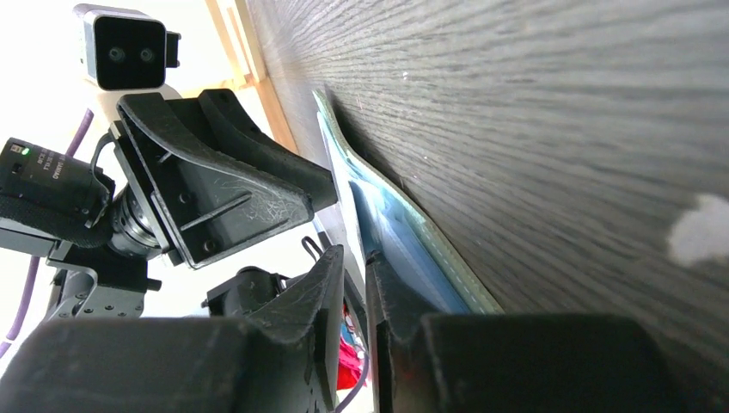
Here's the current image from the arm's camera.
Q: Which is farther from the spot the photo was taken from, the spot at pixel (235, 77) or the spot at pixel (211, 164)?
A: The spot at pixel (235, 77) sits farther back.
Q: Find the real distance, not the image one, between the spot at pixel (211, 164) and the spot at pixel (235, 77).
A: The distance is about 33.9 cm.
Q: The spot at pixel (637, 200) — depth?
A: About 3.7 cm.
